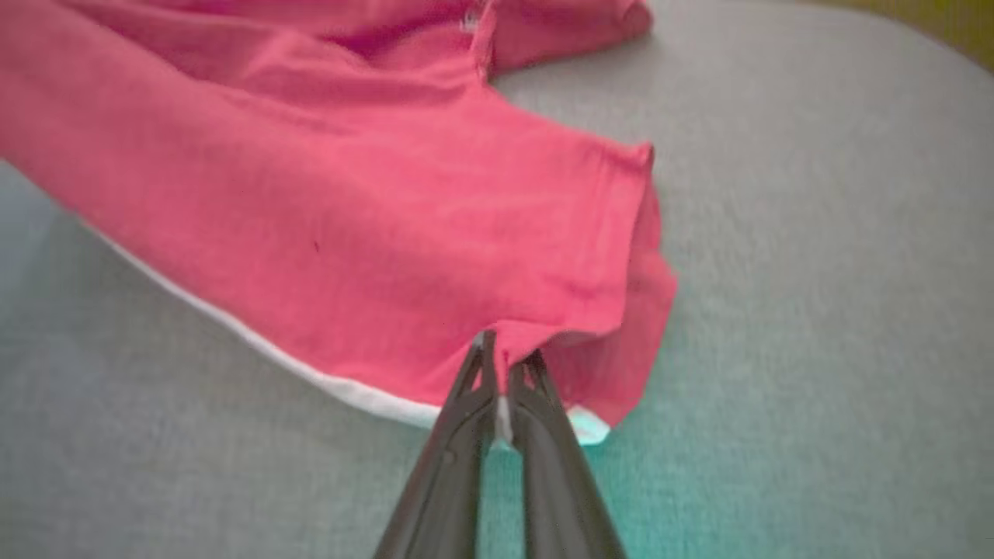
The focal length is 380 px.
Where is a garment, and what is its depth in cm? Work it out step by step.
Position in the image: (350, 218)
Endpoints: (85, 222), (661, 222)
Apparent size = 661 - 85 = 576 px
True size ≈ 22.1 cm
Depth = focal length * true size / apparent size = 380 * 22.1 / 576 = 14.6 cm
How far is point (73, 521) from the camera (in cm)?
11.9
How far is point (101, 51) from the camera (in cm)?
13.6
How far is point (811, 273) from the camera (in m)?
0.155
